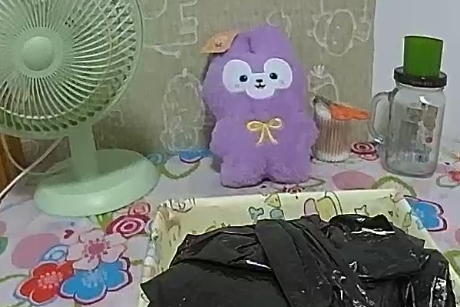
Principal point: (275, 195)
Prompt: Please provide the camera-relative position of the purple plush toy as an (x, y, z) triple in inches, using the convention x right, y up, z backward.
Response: -1.4, 6.5, -23.1

